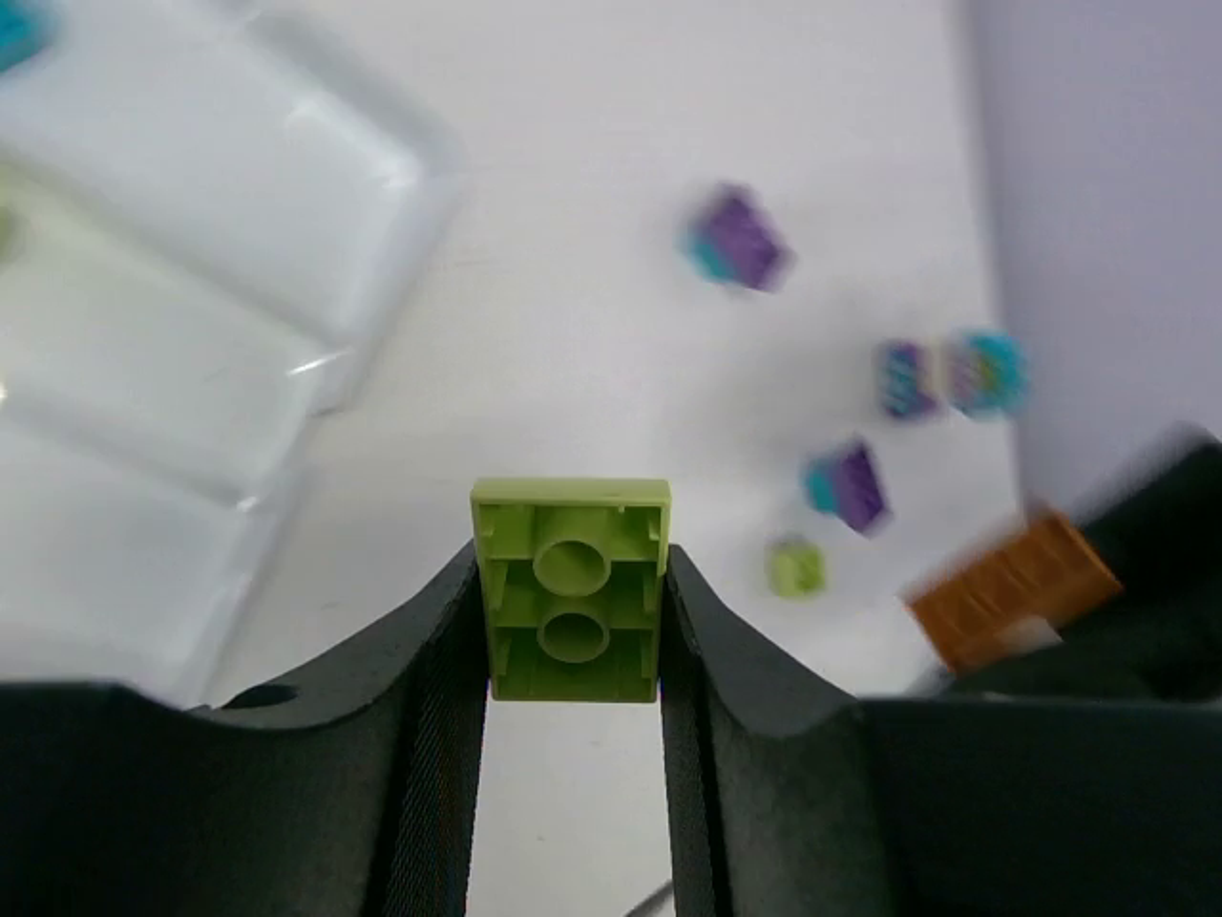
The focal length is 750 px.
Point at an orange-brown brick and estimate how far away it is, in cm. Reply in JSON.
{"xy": [1045, 574], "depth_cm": 27.0}
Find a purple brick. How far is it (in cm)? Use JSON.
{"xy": [736, 230], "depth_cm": 45.8}
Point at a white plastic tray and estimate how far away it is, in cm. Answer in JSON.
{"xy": [226, 134], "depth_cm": 29.2}
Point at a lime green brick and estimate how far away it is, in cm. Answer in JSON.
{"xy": [569, 549], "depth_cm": 12.6}
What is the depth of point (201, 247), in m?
0.288
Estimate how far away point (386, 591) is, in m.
0.341
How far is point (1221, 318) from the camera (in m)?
0.624
